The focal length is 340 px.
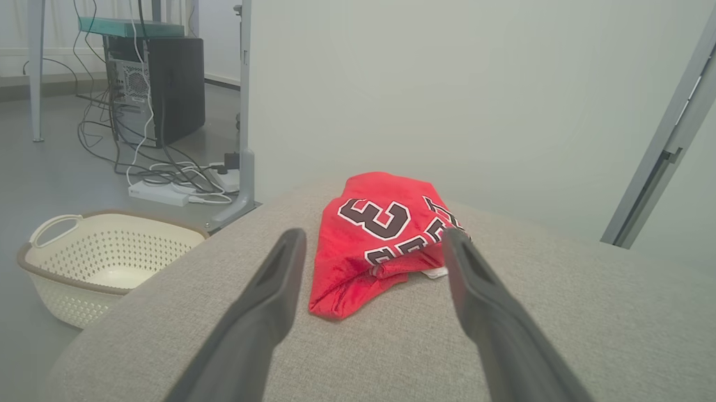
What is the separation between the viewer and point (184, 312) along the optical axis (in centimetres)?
28.0

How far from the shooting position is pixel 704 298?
1.193ft

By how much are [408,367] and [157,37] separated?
1555 millimetres

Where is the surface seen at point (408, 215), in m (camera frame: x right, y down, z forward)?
(0.049, 0.015, 0.325)

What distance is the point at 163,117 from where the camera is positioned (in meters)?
1.504

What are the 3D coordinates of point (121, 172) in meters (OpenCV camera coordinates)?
(-0.904, -0.107, 1.358)

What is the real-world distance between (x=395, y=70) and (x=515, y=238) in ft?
1.658

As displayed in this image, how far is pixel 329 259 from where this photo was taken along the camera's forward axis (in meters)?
0.302

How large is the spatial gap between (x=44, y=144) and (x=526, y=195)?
6.118 ft

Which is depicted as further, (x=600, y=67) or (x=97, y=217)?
(x=97, y=217)

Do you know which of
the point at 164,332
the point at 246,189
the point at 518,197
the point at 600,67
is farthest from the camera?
the point at 246,189

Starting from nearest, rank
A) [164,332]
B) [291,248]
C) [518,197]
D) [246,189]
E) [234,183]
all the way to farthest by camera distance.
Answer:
[291,248] < [164,332] < [518,197] < [246,189] < [234,183]

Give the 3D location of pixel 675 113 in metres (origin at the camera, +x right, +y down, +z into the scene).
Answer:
(0.626, -0.174, 0.621)

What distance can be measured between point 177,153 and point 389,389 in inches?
63.14

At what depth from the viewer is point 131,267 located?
85.7 centimetres

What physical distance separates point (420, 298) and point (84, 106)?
2140mm

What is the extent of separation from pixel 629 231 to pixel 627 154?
18.5cm

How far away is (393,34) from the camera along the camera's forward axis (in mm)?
760

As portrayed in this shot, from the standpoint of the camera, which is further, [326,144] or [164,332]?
[326,144]

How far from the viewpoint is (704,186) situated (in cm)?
63.8

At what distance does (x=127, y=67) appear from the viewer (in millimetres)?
1365

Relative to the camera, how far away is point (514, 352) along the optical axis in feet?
0.203

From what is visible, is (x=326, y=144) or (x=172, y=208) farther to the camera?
(x=172, y=208)
